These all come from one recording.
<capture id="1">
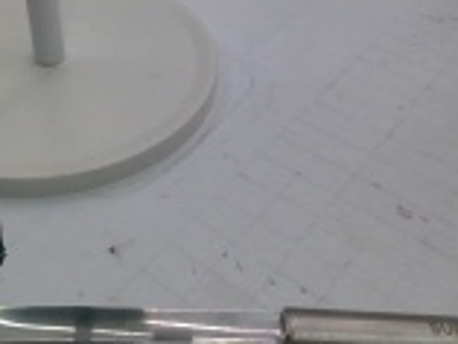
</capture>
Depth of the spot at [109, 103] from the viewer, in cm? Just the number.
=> 35.7
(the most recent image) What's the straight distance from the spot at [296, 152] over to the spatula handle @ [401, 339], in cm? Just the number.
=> 12.4
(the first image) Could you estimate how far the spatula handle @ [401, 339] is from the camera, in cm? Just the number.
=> 26.3
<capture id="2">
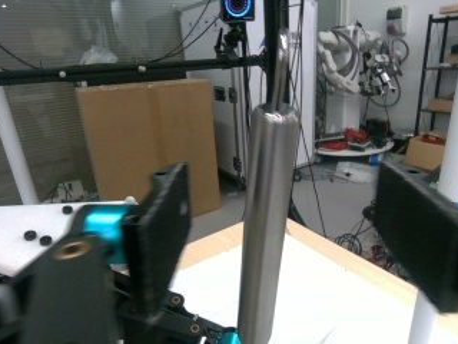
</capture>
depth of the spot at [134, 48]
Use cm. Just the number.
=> 255.8
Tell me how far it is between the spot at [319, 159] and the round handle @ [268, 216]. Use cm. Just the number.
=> 304.9
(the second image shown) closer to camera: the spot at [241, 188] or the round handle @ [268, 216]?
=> round handle @ [268, 216]
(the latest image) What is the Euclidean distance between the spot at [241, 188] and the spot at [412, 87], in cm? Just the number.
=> 207.8
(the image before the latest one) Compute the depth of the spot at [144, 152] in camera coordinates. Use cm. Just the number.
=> 33.2
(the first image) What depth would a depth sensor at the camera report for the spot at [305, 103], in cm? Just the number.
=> 38.6
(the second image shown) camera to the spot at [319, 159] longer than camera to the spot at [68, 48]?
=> yes
